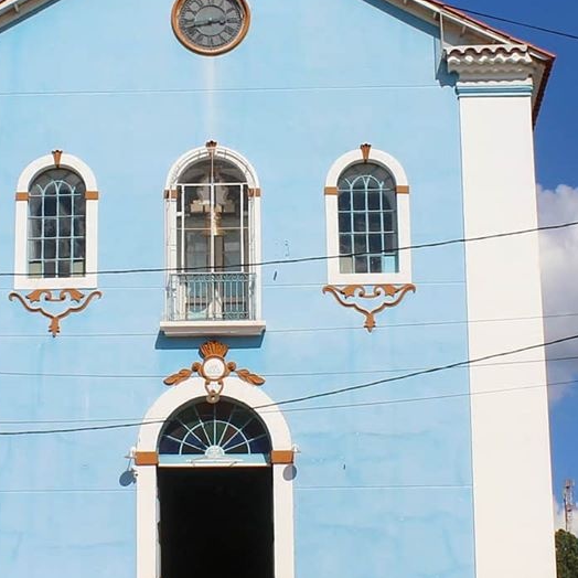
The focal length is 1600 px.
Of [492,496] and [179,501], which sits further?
[179,501]

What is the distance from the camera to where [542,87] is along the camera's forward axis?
83.8 ft

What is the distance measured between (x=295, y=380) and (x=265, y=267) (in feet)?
5.83

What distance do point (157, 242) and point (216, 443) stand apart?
3189mm

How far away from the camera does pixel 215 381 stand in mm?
23932

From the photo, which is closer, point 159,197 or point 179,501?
point 159,197

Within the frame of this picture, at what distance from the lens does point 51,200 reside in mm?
24717

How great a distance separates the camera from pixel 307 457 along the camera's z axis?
77.8 feet

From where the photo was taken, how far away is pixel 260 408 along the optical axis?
2388 cm

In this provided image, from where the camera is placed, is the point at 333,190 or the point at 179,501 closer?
the point at 333,190

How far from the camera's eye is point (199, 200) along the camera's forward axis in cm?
2473

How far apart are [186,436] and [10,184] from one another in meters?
4.73

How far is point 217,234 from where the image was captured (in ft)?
80.7

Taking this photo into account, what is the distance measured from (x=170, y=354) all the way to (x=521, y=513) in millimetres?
5658

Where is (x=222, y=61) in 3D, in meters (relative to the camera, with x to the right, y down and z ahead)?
(-1.05, -3.56, 25.08)

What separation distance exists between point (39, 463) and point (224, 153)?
18.1 ft

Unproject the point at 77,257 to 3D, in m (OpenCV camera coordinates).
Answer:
(-3.25, -0.48, 24.52)

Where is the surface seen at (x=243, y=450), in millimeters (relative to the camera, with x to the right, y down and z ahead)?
(-691, 2435, 24125)

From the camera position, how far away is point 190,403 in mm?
23945

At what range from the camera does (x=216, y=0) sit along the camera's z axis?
83.0 feet

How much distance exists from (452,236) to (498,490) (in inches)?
152
